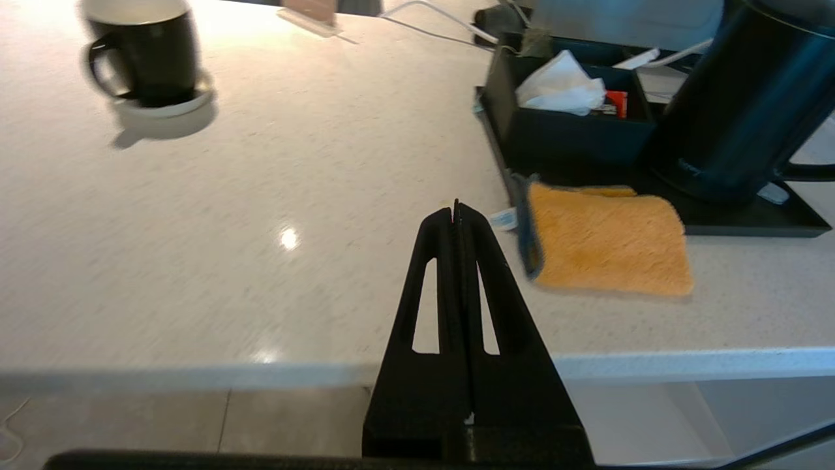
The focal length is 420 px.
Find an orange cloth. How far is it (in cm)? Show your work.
Pixel: (607, 245)
Edges: (509, 228), (686, 248)
Size in the image = sqrt((686 - 509)^2 + (248 - 228)^2) = 178 px
True size ≈ 15.9 cm
Depth = focal length * true size / size in the image = 420 * 15.9 / 178 = 37.5 cm
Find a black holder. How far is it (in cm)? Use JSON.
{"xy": [561, 134], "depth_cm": 44.4}
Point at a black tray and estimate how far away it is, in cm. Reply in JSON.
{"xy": [750, 225], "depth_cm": 44.2}
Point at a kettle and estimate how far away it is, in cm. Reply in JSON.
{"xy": [743, 111], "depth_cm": 41.0}
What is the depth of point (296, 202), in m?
0.377
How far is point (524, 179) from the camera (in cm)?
41.6
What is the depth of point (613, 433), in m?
0.707
